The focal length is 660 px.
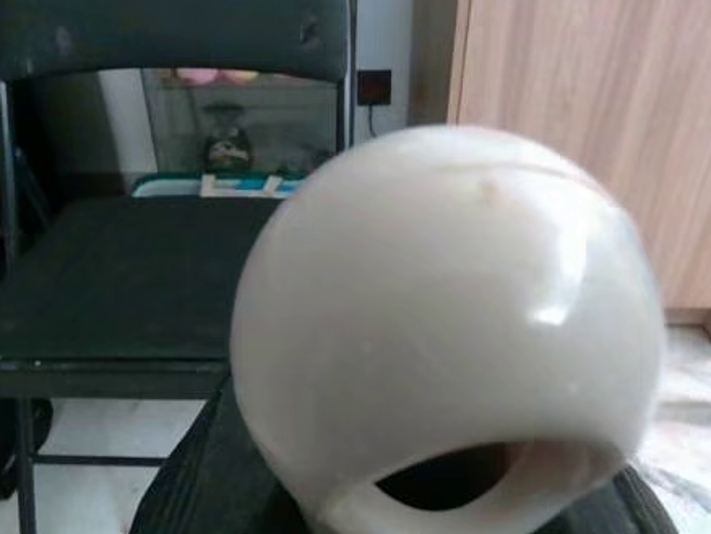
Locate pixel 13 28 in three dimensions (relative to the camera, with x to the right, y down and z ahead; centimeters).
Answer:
(-38.0, -26.5, 73.7)

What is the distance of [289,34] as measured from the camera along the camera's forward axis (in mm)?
751

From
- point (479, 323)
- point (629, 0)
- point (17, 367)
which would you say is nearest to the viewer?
point (479, 323)

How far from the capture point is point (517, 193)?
0.057 m

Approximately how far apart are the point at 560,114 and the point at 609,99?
69 mm

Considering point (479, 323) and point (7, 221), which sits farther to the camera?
point (7, 221)

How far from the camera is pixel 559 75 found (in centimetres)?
94.9

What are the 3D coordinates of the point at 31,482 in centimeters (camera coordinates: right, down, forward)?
(-40.4, 26.9, 79.2)

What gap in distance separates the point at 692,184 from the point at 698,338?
0.351 meters

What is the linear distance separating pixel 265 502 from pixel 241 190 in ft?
3.814

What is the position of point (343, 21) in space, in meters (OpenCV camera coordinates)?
(-0.014, -0.269, 0.745)

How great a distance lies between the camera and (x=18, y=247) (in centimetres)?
77.5

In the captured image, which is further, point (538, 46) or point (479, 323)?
point (538, 46)

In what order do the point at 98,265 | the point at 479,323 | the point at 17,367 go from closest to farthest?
the point at 479,323 → the point at 17,367 → the point at 98,265

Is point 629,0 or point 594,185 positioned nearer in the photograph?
point 594,185

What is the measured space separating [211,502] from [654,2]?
100.4 cm

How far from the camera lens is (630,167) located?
103.0cm

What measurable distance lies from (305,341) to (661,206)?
112.8cm

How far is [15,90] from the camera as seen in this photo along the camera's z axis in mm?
762

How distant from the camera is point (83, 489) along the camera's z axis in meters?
0.931

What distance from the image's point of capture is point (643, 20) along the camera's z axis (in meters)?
0.912

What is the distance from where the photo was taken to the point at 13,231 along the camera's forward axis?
0.770 m
